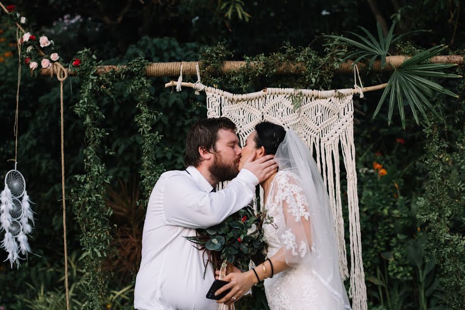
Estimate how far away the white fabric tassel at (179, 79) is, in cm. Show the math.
Opposite edges: (181, 63), (178, 91)
Physical size ≈ 18.6 cm
Apparent size = √((181 − 178)² + (91 − 63)²) = 28 px
Focal length ≈ 510 px
Distance from the camera = focal length × physical size / apparent size = 510 × 18.6 / 28 = 338.8 cm
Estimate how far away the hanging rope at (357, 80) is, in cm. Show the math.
Opposite edges: (355, 64), (362, 98)
Physical size ≈ 22.3 cm
Apparent size = √((362 − 355)² + (98 − 64)²) = 35 px
Distance from the camera = focal length × physical size / apparent size = 510 × 22.3 / 35 = 324.9 cm
